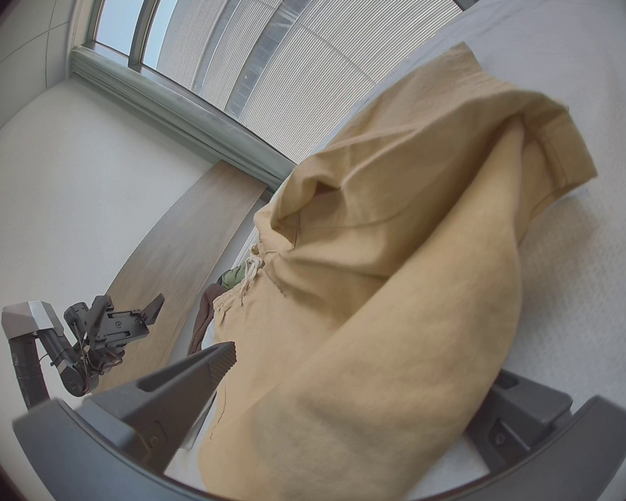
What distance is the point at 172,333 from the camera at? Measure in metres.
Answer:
roughly 0.726 metres
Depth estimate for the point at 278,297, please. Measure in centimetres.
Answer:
roughly 20.6 centimetres
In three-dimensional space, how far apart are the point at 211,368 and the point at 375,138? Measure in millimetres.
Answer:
roughly 122 millimetres
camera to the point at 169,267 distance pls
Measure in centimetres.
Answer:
roughly 84.0 centimetres
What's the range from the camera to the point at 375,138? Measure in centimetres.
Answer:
roughly 7.8 centimetres
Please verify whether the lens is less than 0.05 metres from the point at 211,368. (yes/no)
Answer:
no
